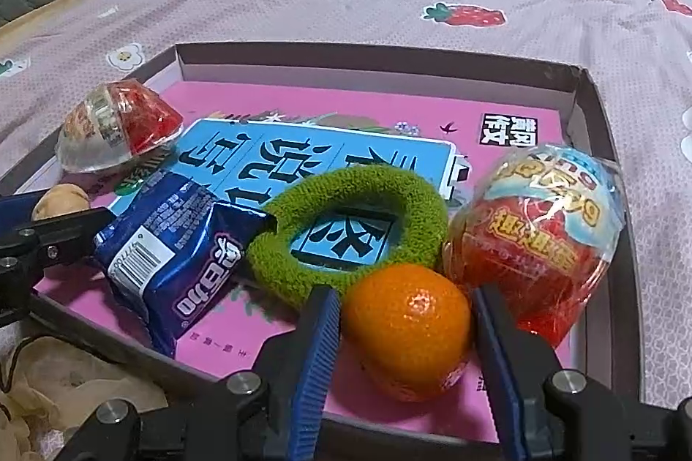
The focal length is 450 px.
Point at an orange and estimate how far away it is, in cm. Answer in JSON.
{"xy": [406, 317], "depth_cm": 10.9}
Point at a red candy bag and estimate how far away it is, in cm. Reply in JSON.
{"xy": [121, 120], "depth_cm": 20.3}
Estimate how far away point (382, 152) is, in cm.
23.7
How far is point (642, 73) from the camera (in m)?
0.319
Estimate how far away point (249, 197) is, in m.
0.207
